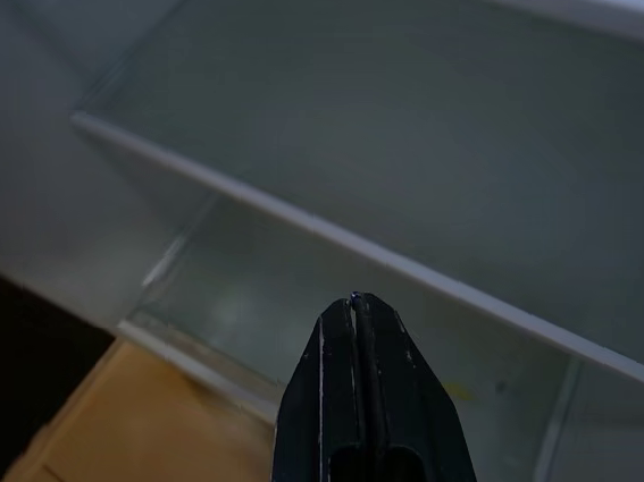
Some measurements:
**Question:** If I drew a straight line from pixel [49, 55] to pixel [53, 27], how long would it be in cm? Format: JSON
**Answer:** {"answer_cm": 1.9}

**Question:** camera to pixel [225, 348] distance pls
(Unit: cm) Format: JSON
**Answer:** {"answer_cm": 48.8}

**Question:** What's the z-distance of pixel [170, 337] from the camera in cm? Format: JSON
**Answer:** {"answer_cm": 49.8}

**Question:** Find the depth of pixel [53, 27]. (Unit: cm) Format: JSON
**Answer:** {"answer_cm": 31.6}

**Question:** Estimate the distance from the camera to pixel [332, 432]. (Unit: cm) Format: JSON
**Answer:** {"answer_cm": 6.8}

**Question:** Looking at this photo, what's the depth of pixel [49, 55] in cm? Format: JSON
**Answer:** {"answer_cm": 32.1}

**Question:** Tell me if pixel [175, 364] is nearer to the camera than 90cm. Format: JSON
**Answer:** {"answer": true}

